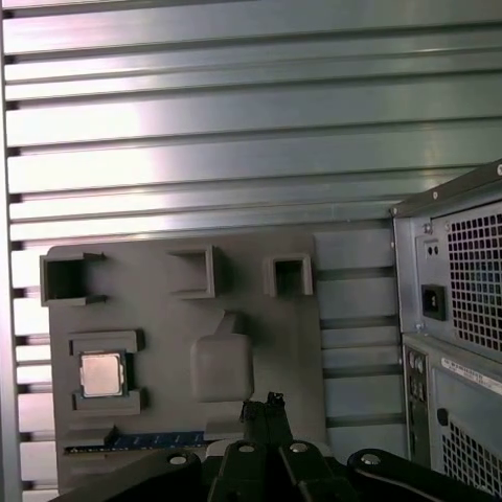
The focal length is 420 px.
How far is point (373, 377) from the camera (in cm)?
33.7
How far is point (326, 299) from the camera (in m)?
0.34
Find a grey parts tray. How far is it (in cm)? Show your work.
Location: (139, 309)
Opposite edges: (53, 369), (320, 345)
Apparent size = sqrt((320 - 53)^2 + (369 - 345)^2) = 268 px
Actual size ≈ 21.9 cm
Distance from the camera = focal length * actual size / apparent size = 420 * 21.9 / 268 = 34.3 cm
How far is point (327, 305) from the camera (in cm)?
34.0
